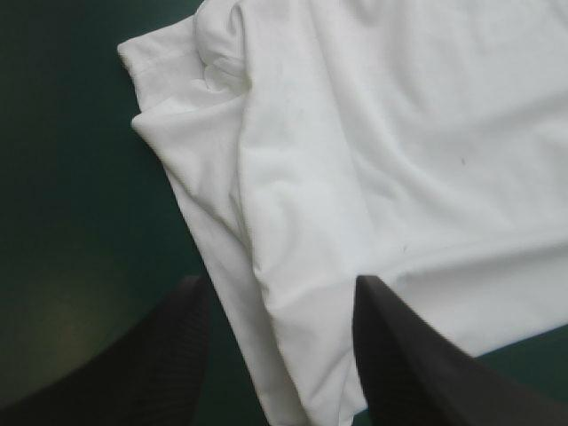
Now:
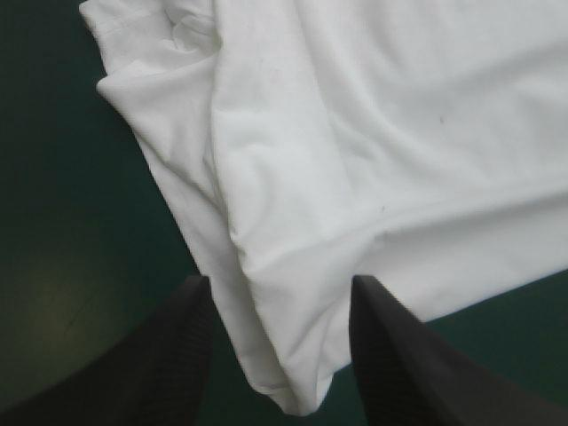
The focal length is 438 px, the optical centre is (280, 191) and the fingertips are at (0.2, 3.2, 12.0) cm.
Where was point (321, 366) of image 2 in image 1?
[342, 408]
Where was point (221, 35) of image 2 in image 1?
[251, 77]
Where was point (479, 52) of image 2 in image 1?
[500, 97]
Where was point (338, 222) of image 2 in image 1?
[360, 261]
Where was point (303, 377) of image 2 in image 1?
[325, 419]
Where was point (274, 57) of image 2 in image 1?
[300, 98]
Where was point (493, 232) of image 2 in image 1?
[516, 276]
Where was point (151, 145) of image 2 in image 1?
[180, 179]
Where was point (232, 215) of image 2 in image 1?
[256, 250]
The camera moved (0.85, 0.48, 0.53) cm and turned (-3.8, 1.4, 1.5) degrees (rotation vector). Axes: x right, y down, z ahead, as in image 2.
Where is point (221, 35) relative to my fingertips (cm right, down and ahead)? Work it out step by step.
In image 1: (251, 77)
Lens distortion: small
With the camera's turn undone = (251, 77) rotated by (3.8, -1.4, -1.5) degrees = (236, 46)
Shift in x = 236 - 221 = 15 px
Pixels from centre = 236 - 280 = -44 px
Depth = (focal length * move right - pixels from centre * move ahead) / shift = (438 * 0.85 - (-44) * 0.53) / 15 = (372.3 - (-23.32)) / 15 = 395.62 / 15 = 26.4 cm
Right of the camera = (x - centre x) * depth / focal length = (221 - 280) * 26.4 / 438 = -3.6 cm
Down from the camera = (y - centre y) * depth / focal length = (35 - 191) * 26.4 / 438 = -9.4 cm
Offset = (right, down, depth) - fingertips = (-3.6, -9.4, 26.4) - (0.2, 3.2, 12.0) = (-3.8, -12.6, 14.4) cm
Is that point where the fingertips would close? no
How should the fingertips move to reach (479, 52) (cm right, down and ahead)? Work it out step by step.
In image 1: (500, 97)
Lens distortion: small, but the point shifts too little to triangulate reliably
Depth ~ 30.5 cm
Right of the camera ~ 13.7 cm
Down from the camera ~ -9.5 cm
Offset = (right, down, depth) - fingertips = (13.7, -9.5, 30.5) - (0.2, 3.2, 12.0) = (13.5, -12.7, 18.5) cm
Is that point where the fingertips would close? no
